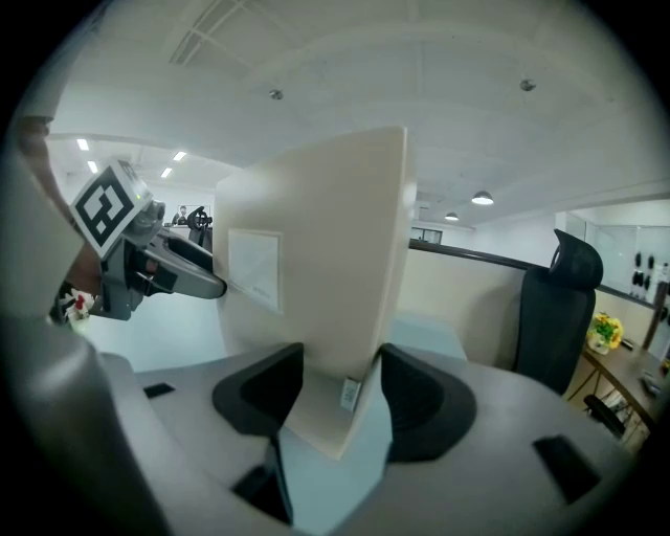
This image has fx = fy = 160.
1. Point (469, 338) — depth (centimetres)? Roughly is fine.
Estimated at 48 cm.
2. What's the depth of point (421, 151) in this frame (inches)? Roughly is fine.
I'd say 127 in.
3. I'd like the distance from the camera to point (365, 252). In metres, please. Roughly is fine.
Estimated at 0.08 m.
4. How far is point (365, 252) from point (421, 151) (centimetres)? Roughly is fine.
473 cm
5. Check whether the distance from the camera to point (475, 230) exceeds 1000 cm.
no
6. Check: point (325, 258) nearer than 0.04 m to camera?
no
